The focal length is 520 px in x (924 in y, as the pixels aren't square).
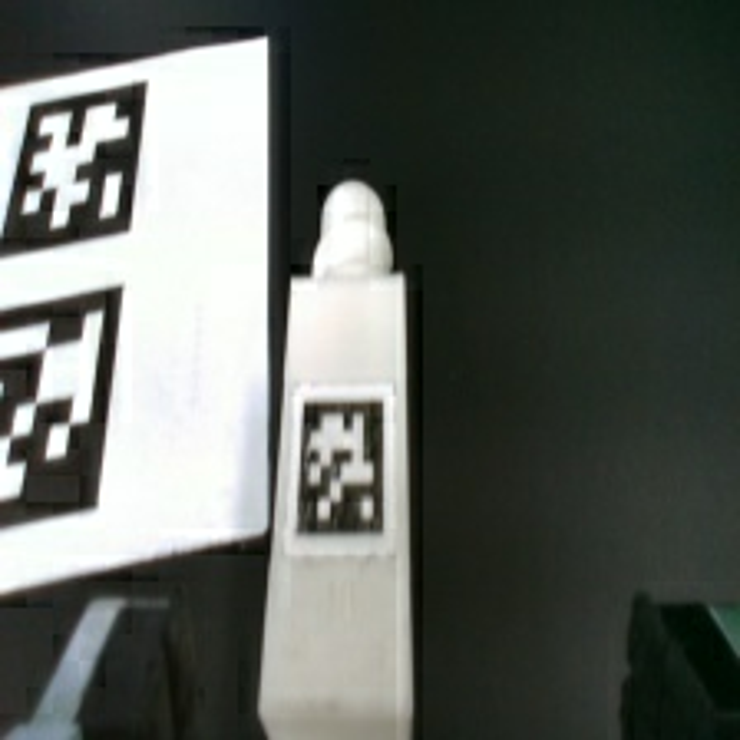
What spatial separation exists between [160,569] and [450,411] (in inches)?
3.46

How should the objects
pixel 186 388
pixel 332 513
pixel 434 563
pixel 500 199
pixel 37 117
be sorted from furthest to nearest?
pixel 37 117
pixel 500 199
pixel 186 388
pixel 434 563
pixel 332 513

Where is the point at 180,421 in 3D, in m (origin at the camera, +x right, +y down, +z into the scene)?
(-0.061, 0.010, 0.162)

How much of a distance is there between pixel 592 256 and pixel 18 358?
19.3 centimetres

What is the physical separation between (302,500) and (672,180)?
153 millimetres

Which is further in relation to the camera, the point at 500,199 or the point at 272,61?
the point at 272,61

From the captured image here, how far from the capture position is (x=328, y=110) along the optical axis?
0.684 ft

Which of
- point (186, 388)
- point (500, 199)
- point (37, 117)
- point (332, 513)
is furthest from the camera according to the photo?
point (37, 117)

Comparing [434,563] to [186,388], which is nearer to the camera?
[434,563]

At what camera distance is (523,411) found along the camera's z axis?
15.9cm

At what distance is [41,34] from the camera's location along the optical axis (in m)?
0.23

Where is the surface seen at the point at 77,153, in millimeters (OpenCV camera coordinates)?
(-117, -46, 205)

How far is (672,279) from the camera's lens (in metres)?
0.17

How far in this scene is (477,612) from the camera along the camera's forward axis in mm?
139

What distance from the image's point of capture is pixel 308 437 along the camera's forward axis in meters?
0.12

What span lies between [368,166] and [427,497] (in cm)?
8.1

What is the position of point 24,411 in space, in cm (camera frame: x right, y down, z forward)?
(-11.1, 0.8, 16.6)

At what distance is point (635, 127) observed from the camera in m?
0.20

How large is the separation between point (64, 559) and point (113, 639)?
0.294 ft

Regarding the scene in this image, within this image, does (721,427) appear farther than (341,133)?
No

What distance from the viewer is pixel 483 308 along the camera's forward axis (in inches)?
6.81

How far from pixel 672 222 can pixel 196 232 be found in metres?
0.17

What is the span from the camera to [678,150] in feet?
0.64
